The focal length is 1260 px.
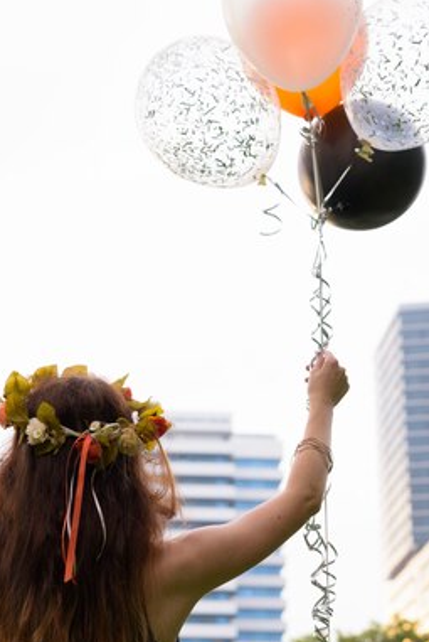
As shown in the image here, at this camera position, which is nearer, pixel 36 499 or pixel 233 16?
pixel 36 499

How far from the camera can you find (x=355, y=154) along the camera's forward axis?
126 inches

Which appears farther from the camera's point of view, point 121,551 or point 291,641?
point 291,641

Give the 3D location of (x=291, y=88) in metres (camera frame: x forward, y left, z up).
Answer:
(3.15, -0.19, 0.57)

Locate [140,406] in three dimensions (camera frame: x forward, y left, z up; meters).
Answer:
(2.22, 0.13, -0.15)

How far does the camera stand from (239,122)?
10.6 ft

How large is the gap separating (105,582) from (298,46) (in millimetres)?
1538

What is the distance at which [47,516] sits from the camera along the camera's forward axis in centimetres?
212

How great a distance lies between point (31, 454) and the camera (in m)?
2.16

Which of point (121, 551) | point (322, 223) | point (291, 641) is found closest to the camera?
point (121, 551)

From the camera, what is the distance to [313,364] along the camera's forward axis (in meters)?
2.39

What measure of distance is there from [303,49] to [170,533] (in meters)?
1.37

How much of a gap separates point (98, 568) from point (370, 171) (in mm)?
1505

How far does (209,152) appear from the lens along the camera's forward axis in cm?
324

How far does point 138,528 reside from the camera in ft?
6.88

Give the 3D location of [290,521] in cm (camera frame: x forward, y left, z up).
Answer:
(205, -12, -33)

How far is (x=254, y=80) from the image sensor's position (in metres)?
3.27

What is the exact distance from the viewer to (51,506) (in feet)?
6.96

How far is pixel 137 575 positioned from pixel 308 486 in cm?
32

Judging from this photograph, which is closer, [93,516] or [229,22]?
[93,516]

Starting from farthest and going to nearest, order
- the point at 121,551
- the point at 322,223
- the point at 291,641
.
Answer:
the point at 291,641 → the point at 322,223 → the point at 121,551

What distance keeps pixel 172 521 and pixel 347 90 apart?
1.41 meters

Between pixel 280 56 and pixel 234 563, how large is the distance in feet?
4.96
